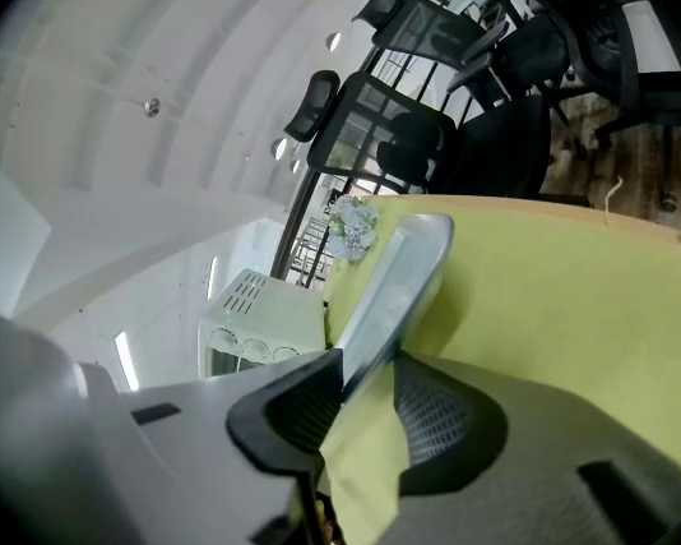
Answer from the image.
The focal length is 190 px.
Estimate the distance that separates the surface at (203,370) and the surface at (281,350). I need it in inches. roughly 8.0in
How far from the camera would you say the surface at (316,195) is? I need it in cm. roughly 54.8cm
